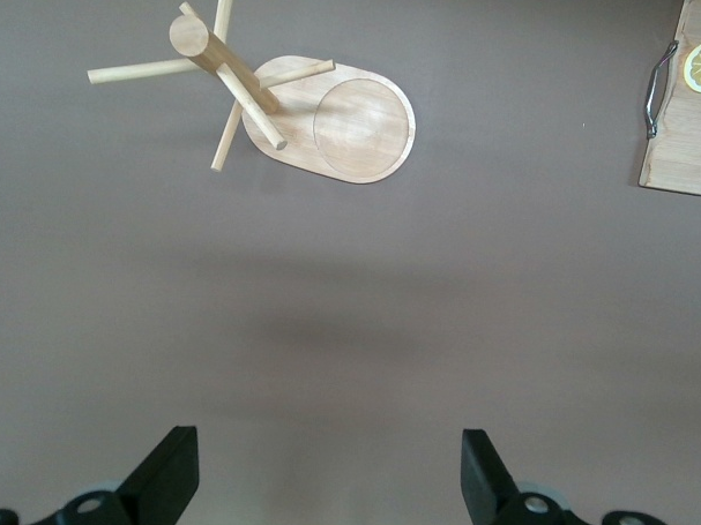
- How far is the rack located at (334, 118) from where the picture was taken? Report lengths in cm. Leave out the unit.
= 55.0
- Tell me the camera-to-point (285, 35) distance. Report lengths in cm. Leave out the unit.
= 54.0
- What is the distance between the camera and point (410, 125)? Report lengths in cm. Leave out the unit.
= 55.6
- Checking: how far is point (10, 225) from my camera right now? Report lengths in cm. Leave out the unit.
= 58.4
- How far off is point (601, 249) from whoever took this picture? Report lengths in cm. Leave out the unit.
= 59.5
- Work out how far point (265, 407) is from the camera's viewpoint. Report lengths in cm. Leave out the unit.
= 64.0
